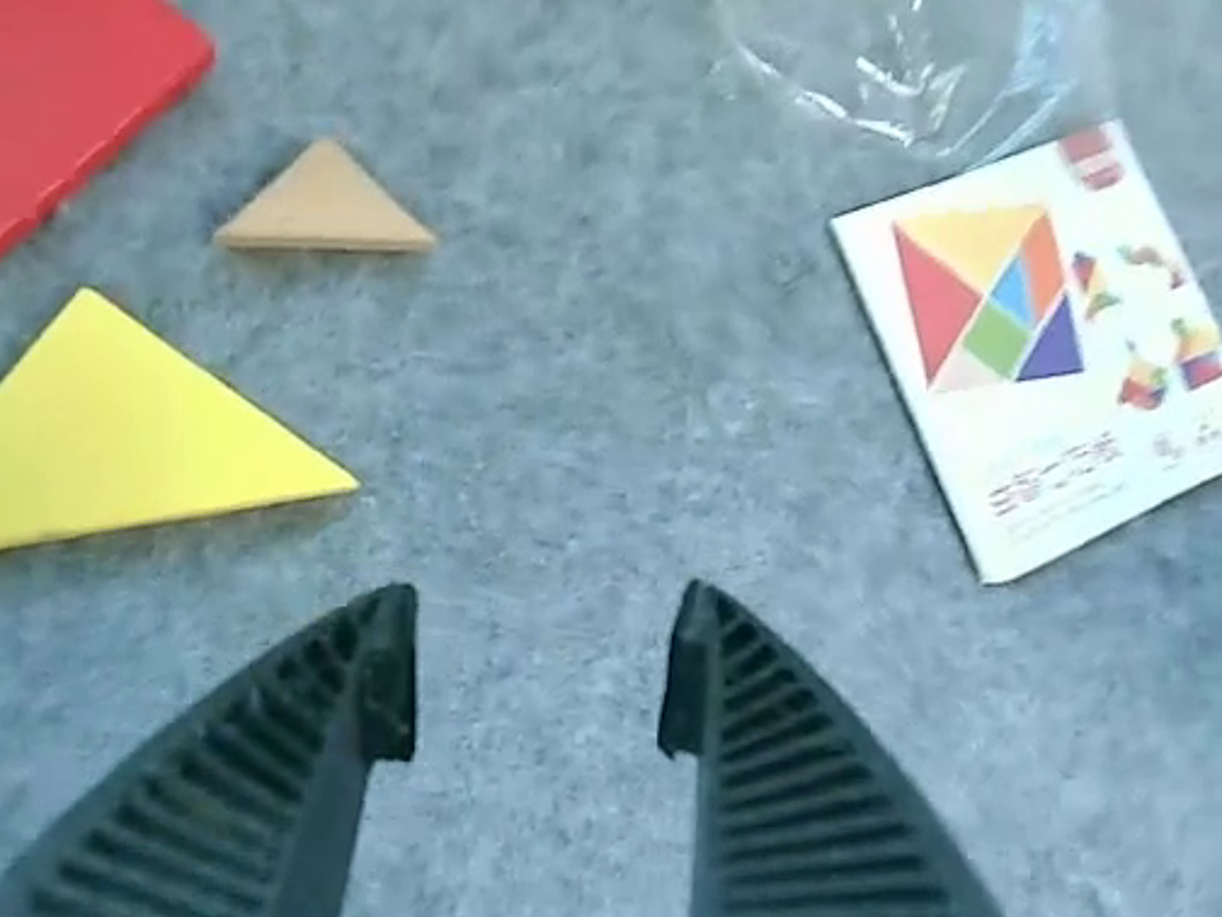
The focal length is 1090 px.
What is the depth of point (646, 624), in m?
0.253
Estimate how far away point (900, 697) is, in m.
0.266
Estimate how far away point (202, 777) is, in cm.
9.5
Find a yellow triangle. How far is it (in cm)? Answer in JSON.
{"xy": [105, 435], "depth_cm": 22.2}
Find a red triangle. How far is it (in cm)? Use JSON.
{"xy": [83, 54], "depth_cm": 23.5}
